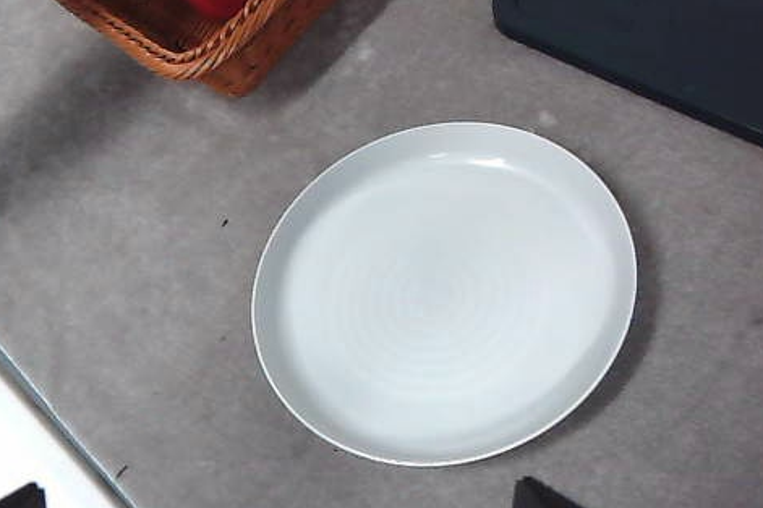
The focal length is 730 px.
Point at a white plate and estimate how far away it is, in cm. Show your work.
Location: (446, 282)
Edges: (253, 294), (634, 294)
Size in the image = 634 − 253 = 381 px
Real size ≈ 18.5 cm
Distance = focal length × real size / size in the image = 730 × 18.5 / 381 = 35.4 cm
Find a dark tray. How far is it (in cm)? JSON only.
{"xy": [679, 21], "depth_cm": 37.8}
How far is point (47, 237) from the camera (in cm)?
49.6
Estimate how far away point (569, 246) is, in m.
0.354
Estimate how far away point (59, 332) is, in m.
0.458
